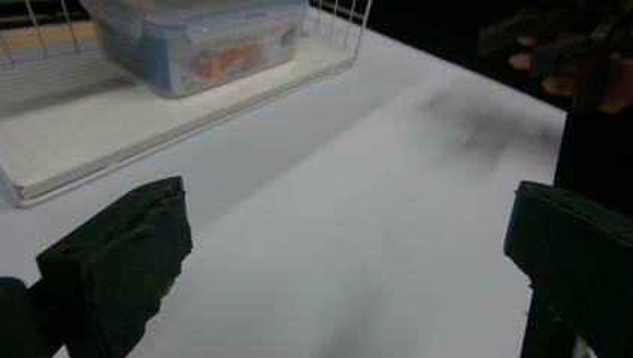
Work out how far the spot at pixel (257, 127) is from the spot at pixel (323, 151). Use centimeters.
6.6 centimetres

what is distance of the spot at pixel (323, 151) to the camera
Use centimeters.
29.3 centimetres

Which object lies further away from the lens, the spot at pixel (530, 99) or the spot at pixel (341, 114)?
The spot at pixel (530, 99)

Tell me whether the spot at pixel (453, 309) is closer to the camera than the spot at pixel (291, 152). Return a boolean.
True

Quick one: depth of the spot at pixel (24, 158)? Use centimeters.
20.5 centimetres

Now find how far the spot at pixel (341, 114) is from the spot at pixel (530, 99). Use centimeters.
33.6 centimetres

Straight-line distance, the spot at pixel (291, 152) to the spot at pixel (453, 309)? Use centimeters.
17.1 centimetres

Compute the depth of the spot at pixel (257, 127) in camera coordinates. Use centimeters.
30.2 centimetres

